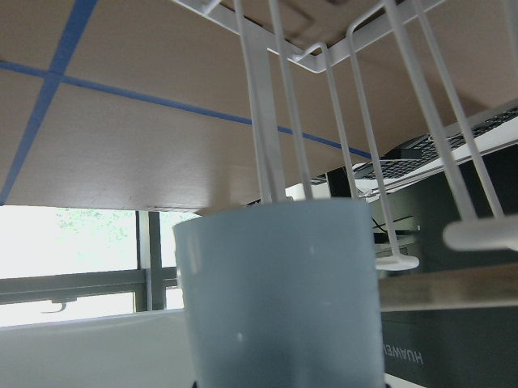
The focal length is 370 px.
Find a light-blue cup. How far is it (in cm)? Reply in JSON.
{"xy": [279, 279], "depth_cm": 9.1}
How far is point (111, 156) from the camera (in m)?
0.422
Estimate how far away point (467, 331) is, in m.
0.493
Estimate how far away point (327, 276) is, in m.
0.093
